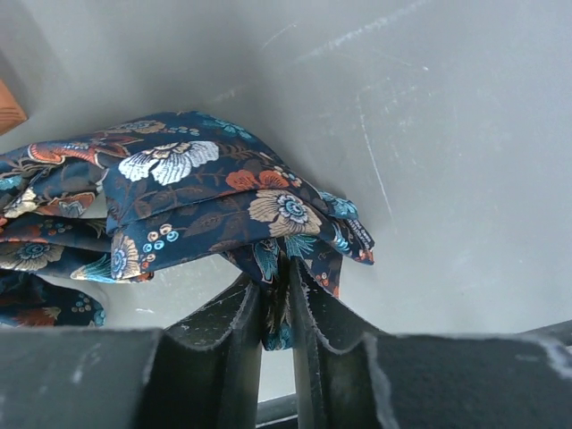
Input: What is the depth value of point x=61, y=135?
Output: Around 0.169 m
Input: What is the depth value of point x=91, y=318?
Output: Around 0.197 m
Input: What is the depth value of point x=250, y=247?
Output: Around 0.111 m
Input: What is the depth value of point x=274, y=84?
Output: Around 0.154 m
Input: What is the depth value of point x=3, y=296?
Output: Around 0.172 m
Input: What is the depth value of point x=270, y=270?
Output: Around 0.118 m
